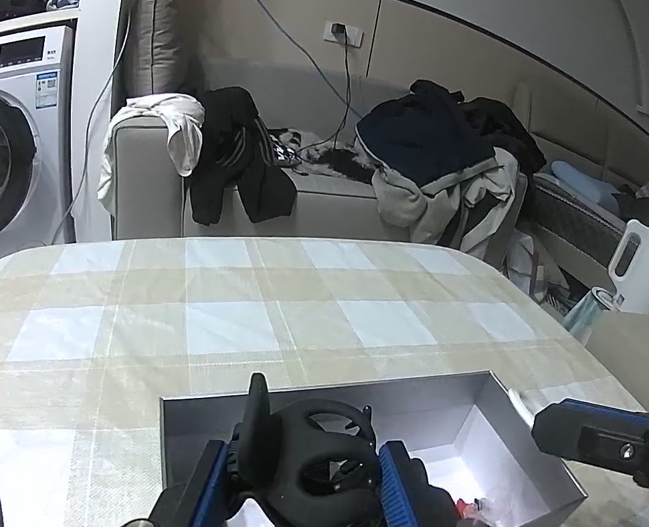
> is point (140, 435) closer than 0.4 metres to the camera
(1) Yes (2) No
(1) Yes
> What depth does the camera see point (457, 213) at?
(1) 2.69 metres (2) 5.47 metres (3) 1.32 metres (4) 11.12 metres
(3) 1.32 metres
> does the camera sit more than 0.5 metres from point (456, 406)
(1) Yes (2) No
(2) No
